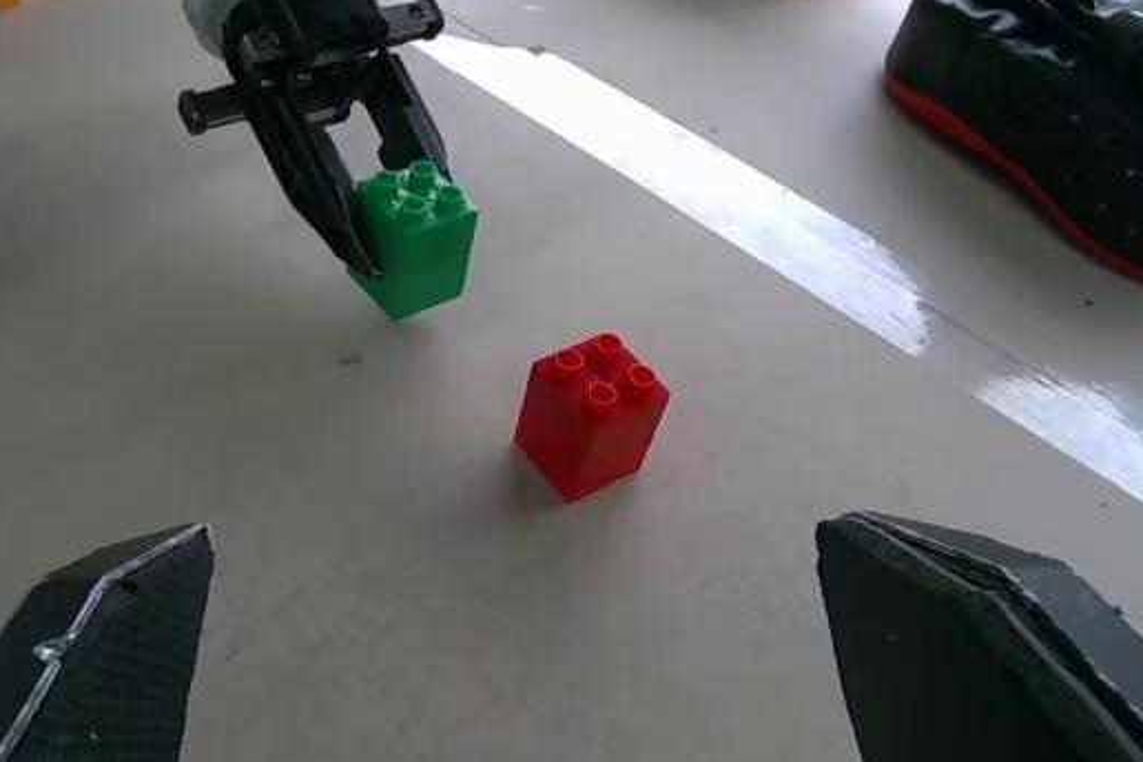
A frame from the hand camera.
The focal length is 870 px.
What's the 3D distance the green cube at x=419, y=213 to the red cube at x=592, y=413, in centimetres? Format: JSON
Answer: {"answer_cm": 8.8}
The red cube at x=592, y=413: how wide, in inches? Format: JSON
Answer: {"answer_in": 1.8}
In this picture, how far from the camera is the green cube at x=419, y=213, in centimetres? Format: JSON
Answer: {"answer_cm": 27.9}
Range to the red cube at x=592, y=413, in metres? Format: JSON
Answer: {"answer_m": 0.249}
